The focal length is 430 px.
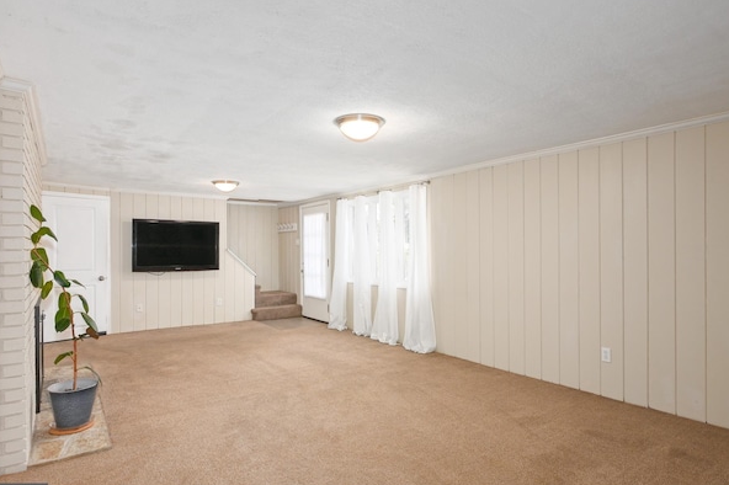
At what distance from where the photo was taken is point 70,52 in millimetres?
2205

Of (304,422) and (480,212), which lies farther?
(480,212)

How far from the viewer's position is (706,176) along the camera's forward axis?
11.1 feet

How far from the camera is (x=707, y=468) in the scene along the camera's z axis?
8.85 ft

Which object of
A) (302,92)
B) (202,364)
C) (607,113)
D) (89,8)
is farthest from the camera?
(202,364)

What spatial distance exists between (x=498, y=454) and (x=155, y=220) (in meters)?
6.31

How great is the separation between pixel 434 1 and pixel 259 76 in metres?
1.15

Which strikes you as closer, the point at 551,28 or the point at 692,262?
the point at 551,28

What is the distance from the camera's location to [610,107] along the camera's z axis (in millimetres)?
3104

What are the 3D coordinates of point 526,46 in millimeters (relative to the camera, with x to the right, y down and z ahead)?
(797, -968, 2171)

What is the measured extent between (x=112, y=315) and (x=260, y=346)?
270 cm

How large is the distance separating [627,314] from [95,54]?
14.2ft

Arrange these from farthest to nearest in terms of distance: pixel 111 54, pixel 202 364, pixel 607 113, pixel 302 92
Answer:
pixel 202 364
pixel 607 113
pixel 302 92
pixel 111 54

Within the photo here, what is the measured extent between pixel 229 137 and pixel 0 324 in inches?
83.9

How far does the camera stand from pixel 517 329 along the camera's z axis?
470 centimetres

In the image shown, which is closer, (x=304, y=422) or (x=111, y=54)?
(x=111, y=54)

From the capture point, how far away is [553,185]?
14.4 feet

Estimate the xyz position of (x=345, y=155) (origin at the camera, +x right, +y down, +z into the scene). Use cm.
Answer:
(-20, -90, 451)

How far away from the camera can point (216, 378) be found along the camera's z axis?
4.52 meters

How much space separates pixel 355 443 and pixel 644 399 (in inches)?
100

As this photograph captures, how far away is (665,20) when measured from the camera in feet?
6.35

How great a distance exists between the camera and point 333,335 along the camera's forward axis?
6.68 metres

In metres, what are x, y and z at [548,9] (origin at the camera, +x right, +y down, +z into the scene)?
(0.77, -0.98, 1.85)
